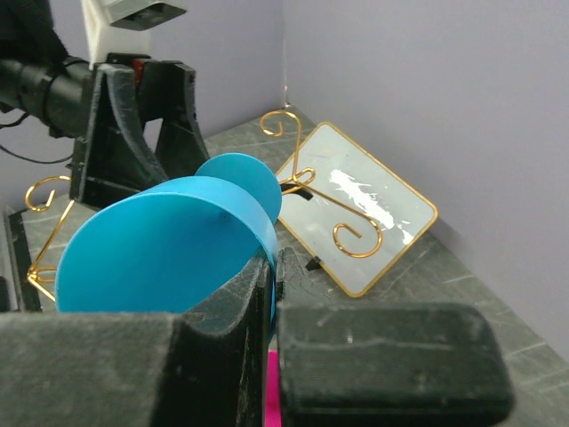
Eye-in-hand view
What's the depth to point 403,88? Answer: 61.0 cm
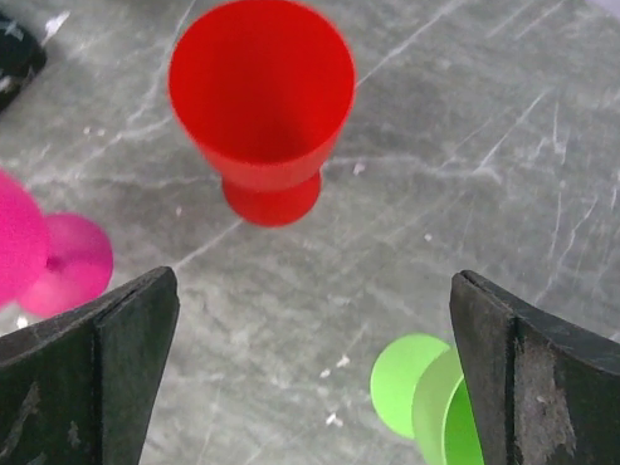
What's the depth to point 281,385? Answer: 35.8 cm
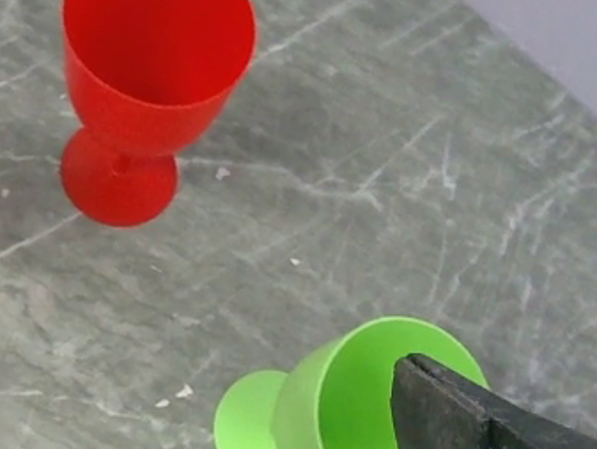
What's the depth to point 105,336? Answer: 40.8 cm
